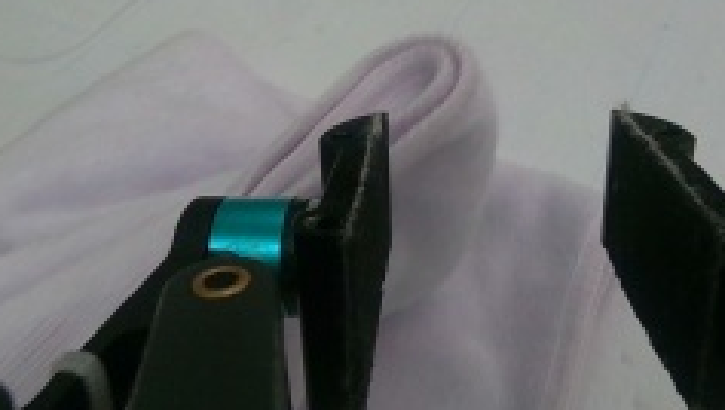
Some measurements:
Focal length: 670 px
Report the depth value at the spot at pixel <304, 243>. -> about 7.3 centimetres
From the camera's point of view, which is nearer: the spot at pixel <230, 227> or the spot at pixel <564, 133>? -> the spot at pixel <230, 227>
Find the distance between the spot at pixel <230, 227> and the spot at pixel <564, 133>. -> about 15.6 centimetres
At what distance from the camera does the spot at pixel <542, 126> appear? -> about 21.4 centimetres
In the actual world, the spot at pixel <542, 126> is how far from the spot at pixel <243, 301>? -> about 16.8 centimetres
What's the distance from my viewpoint to the spot at pixel <243, 301>? -> about 6.6 centimetres
